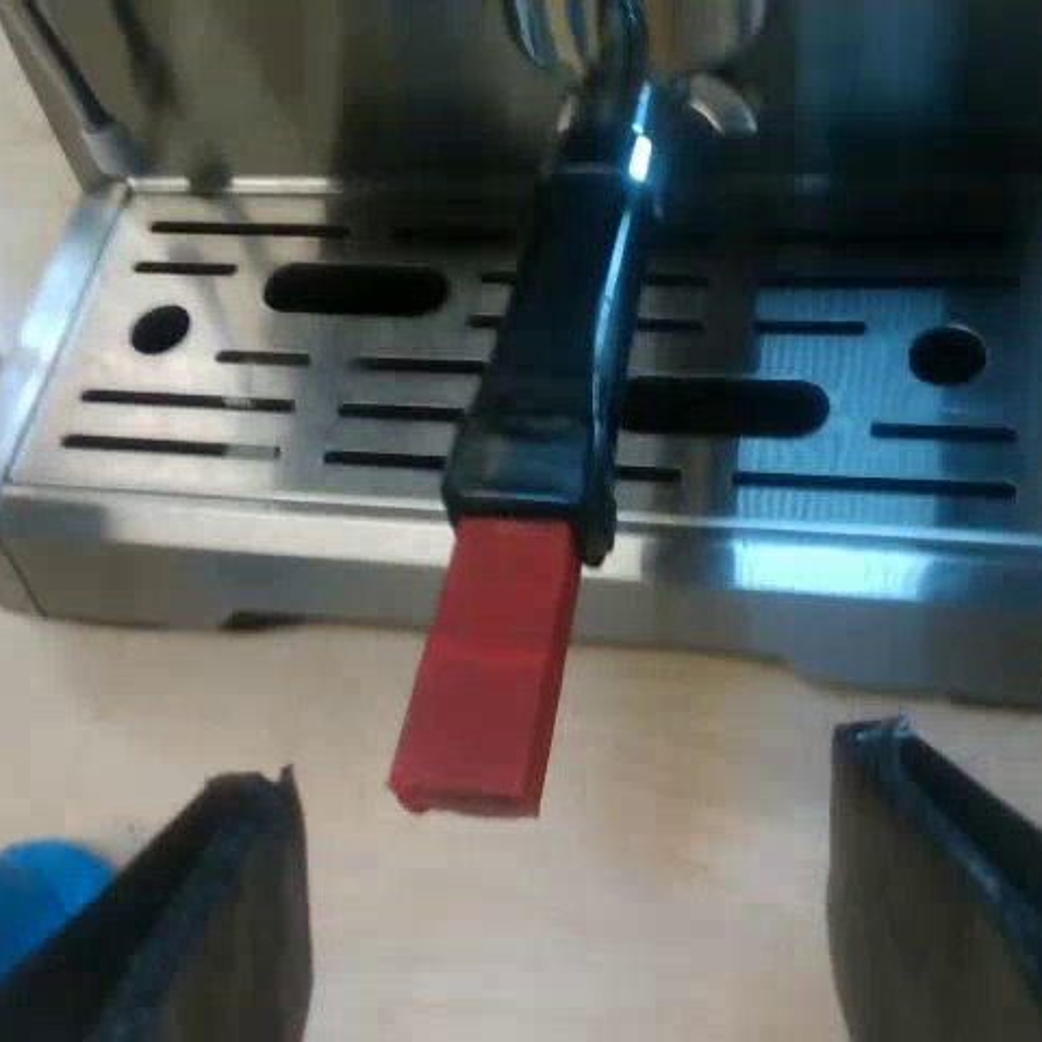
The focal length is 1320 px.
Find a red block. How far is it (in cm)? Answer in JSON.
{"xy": [485, 700], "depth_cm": 20.0}
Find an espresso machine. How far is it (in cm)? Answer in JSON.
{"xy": [765, 298], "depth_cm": 35.6}
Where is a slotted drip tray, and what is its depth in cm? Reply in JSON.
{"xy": [283, 348], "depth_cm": 37.9}
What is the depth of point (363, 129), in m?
0.385
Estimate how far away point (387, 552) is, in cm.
34.4
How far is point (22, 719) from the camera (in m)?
0.401
